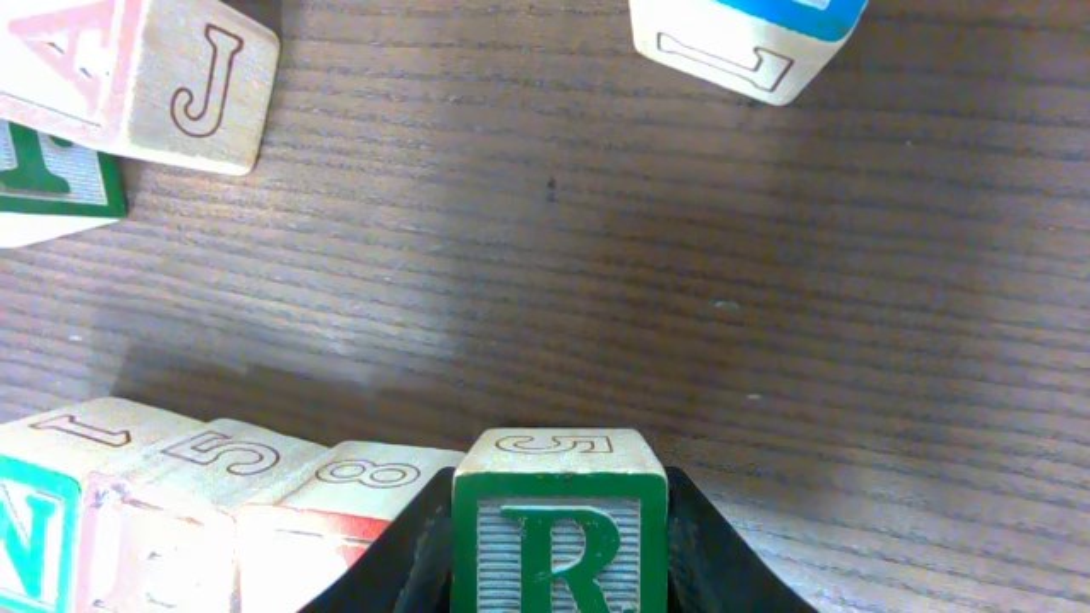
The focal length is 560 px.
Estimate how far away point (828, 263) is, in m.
0.10
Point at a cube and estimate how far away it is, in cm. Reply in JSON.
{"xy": [557, 513], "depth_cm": 7.5}
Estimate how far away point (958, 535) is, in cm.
9.7
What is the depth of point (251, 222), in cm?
11.6
